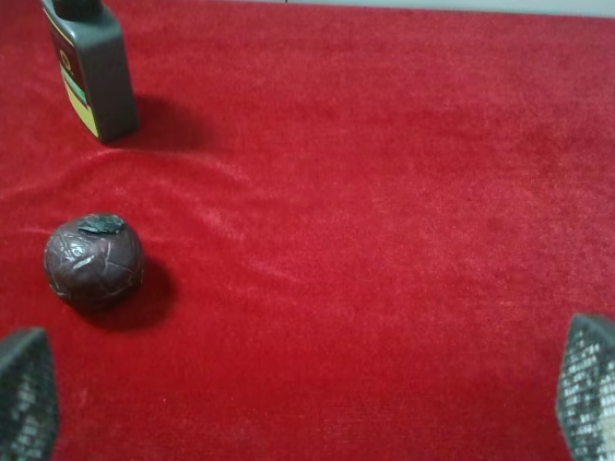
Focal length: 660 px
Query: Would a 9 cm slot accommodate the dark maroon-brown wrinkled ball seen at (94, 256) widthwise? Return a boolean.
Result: True
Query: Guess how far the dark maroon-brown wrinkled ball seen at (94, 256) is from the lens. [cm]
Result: 38.5 cm, roughly.
